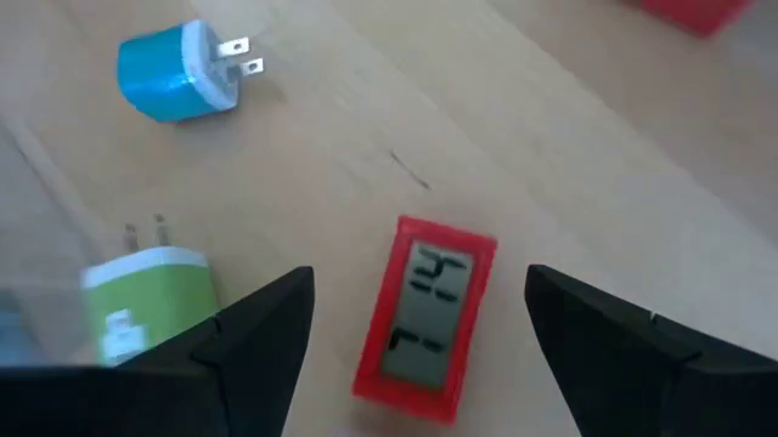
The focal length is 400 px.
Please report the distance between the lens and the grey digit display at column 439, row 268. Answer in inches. 5.3
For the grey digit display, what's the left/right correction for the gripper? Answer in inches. right: 0.3
